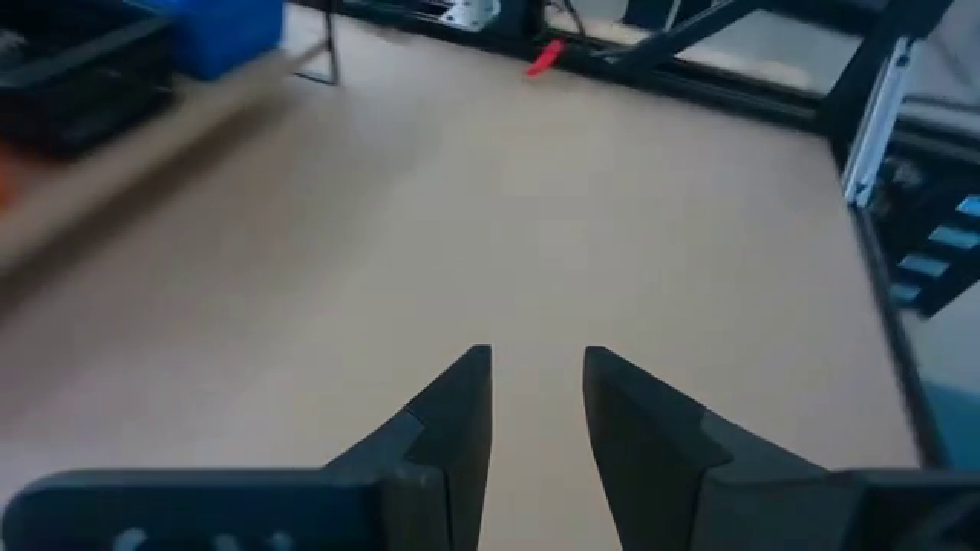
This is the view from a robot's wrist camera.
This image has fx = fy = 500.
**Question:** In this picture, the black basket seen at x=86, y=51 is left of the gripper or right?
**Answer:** Left

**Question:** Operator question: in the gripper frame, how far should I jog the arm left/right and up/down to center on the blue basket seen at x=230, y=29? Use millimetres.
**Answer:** Left: 209 millimetres and up: 106 millimetres

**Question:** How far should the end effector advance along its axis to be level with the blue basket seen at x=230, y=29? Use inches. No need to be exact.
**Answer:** About 12 inches

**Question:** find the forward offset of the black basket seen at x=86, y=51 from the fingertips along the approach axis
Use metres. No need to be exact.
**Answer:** About 0.21 metres

